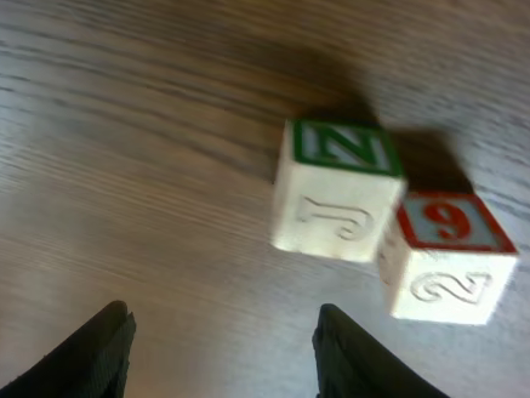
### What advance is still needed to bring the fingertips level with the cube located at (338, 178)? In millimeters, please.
Approximately 21 millimeters

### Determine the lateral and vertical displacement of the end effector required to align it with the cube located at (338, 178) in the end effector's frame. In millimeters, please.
Right: 31 millimeters, then up: 29 millimeters

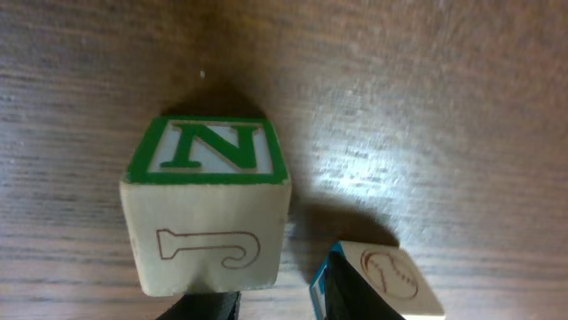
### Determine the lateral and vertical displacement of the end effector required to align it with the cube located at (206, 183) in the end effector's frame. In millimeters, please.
Left: 13 millimeters, then up: 45 millimeters

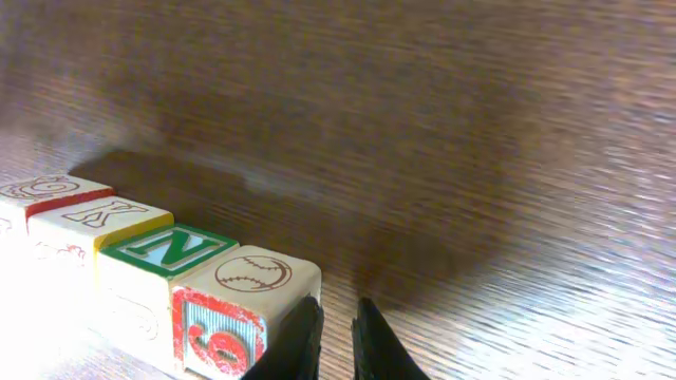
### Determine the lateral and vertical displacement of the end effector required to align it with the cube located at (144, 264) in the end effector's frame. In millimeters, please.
Left: 53 millimeters, then up: 13 millimeters

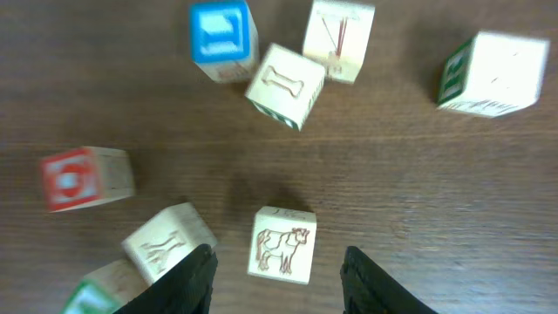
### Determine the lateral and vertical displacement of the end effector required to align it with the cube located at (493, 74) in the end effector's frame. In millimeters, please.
Right: 105 millimeters, then up: 51 millimeters

